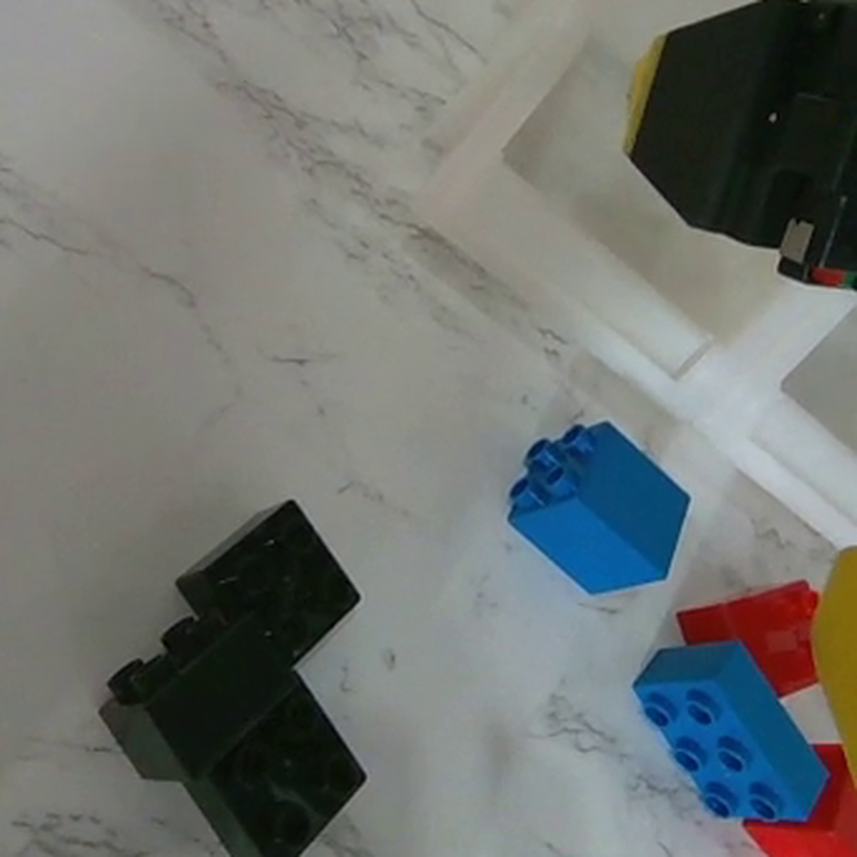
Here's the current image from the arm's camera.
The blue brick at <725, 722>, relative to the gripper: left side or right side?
Right, I think.
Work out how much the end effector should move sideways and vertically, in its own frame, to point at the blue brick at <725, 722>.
The gripper should go 117 mm to the right and 177 mm down.
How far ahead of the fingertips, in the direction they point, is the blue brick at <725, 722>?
117 mm in the pointing direction.
